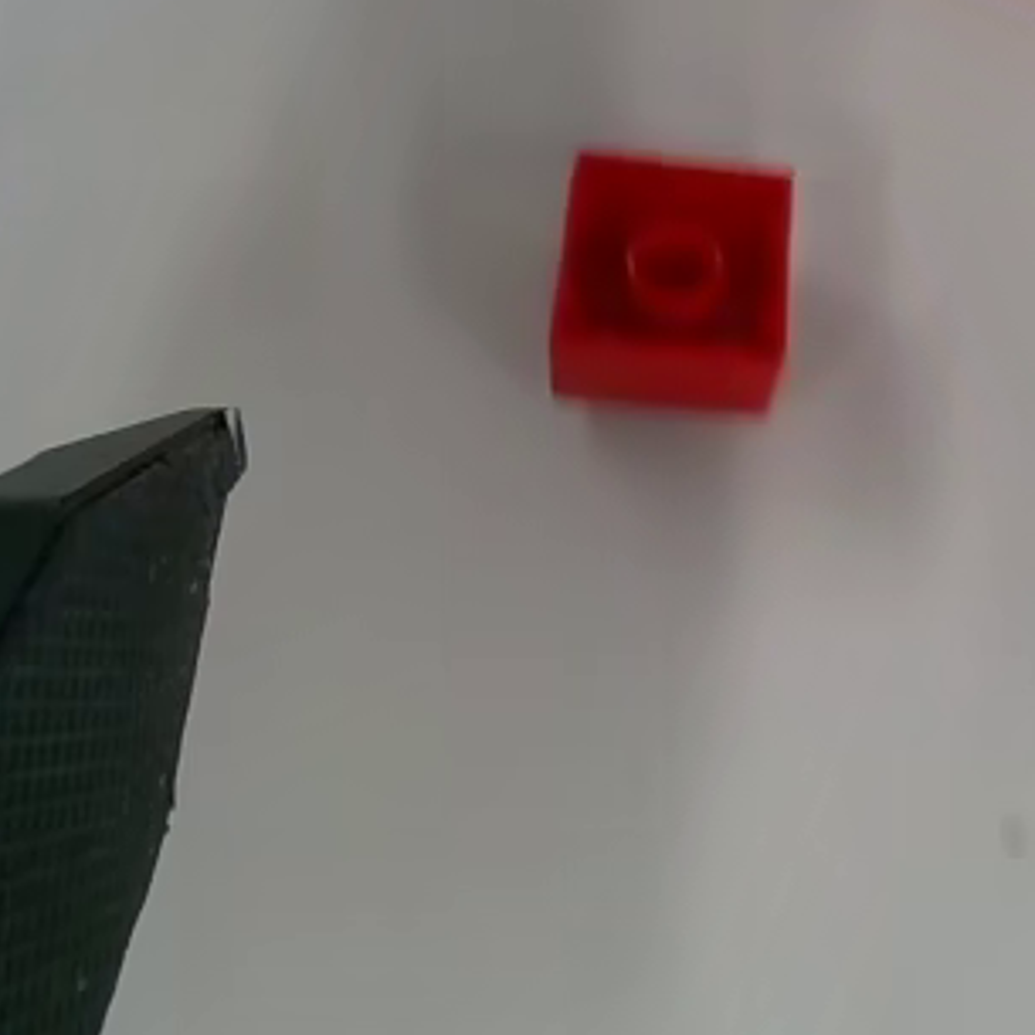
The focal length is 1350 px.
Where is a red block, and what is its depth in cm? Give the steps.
Position in the image: (673, 279)
Edge pixels: (661, 405), (687, 166)
Apparent size = √((687 − 661)² + (405 − 166)²) = 240 px
Actual size ≈ 3.5 cm
Distance from the camera = focal length × actual size ÷ apparent size = 1350 × 3.5 ÷ 240 = 19.7 cm
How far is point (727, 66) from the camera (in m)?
0.230
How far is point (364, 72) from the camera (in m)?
0.230
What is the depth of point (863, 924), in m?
0.169
